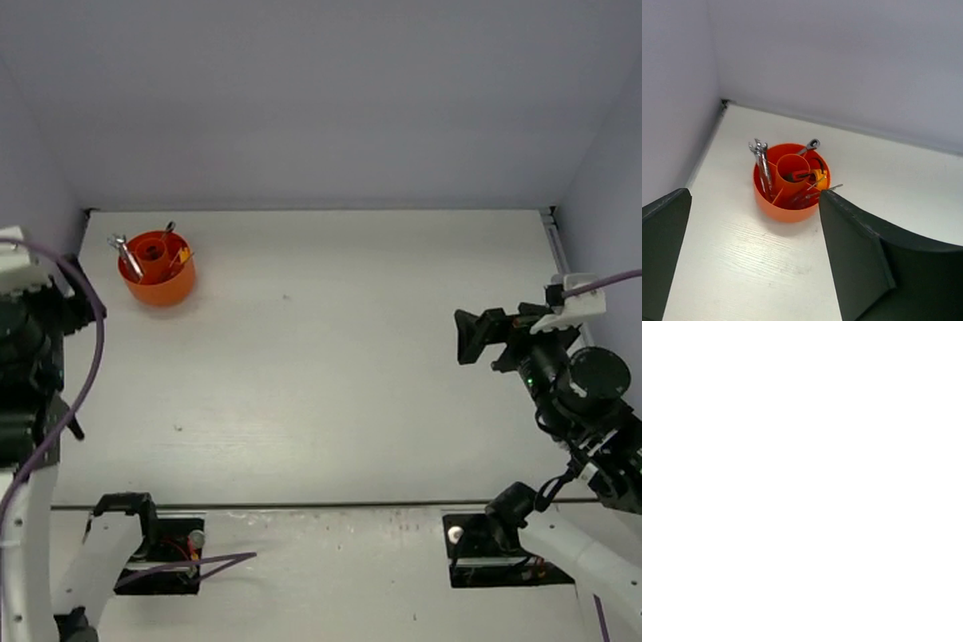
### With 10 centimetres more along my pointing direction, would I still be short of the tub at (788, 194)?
Yes.

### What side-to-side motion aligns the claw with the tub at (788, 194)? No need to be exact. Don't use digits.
Right: five centimetres.

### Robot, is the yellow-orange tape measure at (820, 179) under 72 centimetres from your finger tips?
Yes.

